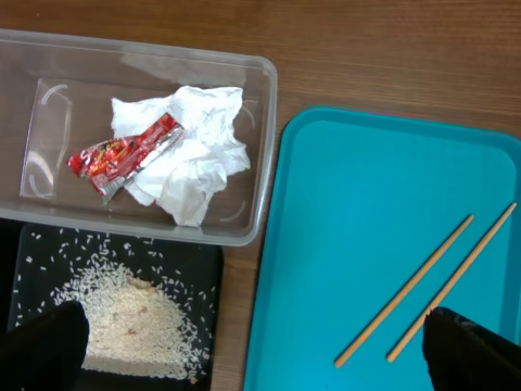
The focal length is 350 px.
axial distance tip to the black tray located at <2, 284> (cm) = 25.6
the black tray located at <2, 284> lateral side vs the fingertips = left
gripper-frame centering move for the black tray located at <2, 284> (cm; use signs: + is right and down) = (-30.4, 20.4)
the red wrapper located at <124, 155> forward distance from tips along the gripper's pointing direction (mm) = 311
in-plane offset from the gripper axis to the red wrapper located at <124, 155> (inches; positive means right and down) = (-6.0, 2.5)
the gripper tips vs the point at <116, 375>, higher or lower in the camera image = higher
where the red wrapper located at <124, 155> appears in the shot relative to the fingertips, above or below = above
